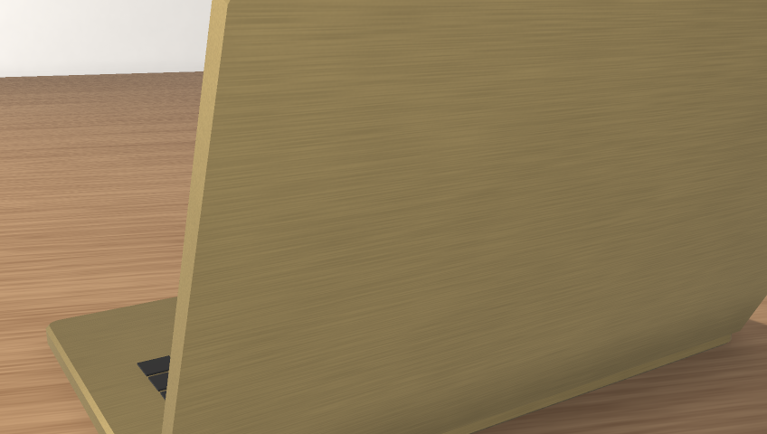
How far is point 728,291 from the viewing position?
393 mm

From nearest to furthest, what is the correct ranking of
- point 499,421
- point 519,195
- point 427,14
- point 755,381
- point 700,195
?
point 427,14 < point 519,195 < point 700,195 < point 499,421 < point 755,381

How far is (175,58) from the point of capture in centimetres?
264.6

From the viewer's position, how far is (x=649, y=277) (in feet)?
1.106

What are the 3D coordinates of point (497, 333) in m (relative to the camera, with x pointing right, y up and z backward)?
(0.043, -0.044, -0.303)

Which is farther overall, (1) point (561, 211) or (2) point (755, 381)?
(2) point (755, 381)

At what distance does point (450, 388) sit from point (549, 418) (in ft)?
0.241

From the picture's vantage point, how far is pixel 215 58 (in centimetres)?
16.7

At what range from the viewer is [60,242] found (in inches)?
26.01

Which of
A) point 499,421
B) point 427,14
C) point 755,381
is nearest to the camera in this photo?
point 427,14

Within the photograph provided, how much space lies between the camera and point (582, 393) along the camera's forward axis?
15.03 inches

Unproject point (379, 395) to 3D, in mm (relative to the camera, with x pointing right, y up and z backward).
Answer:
(-1, -64, -290)

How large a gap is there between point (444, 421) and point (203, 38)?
8.167 ft

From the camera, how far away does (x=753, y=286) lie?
40.5cm

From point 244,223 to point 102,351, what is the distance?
9.88 inches

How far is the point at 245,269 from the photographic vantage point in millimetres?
211

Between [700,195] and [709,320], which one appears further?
[709,320]

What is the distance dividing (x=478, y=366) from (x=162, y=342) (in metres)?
0.190

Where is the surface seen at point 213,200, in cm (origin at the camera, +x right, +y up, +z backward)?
(-4.0, 0.4, -18.9)

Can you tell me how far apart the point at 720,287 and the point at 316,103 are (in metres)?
0.272

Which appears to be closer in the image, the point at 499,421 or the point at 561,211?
the point at 561,211

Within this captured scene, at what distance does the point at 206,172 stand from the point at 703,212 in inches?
8.57

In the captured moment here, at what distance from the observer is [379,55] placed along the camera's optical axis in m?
0.185
